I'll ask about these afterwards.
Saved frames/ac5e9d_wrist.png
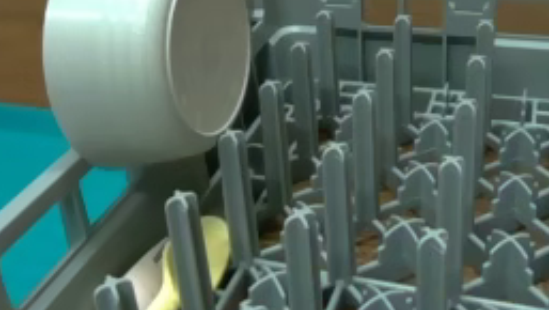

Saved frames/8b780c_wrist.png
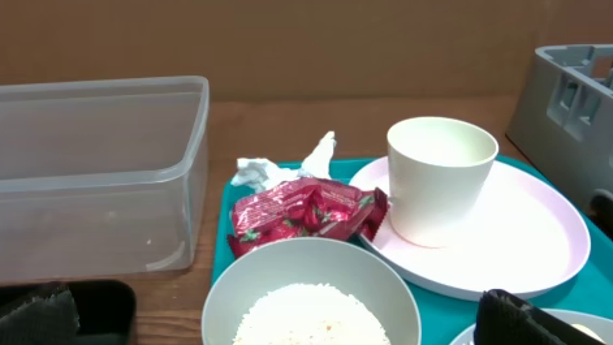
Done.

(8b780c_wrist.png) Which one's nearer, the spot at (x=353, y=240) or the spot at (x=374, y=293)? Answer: spot at (x=374, y=293)
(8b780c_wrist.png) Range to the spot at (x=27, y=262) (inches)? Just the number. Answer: 11.8
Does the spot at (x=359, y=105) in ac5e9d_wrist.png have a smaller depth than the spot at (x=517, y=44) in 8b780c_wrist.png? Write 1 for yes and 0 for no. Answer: 1
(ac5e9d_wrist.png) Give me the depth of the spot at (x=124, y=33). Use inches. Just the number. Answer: 10.9
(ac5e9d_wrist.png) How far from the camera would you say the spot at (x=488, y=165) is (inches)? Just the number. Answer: 16.8
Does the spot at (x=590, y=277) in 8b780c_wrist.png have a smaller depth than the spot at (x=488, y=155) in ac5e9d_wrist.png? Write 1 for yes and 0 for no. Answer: 1
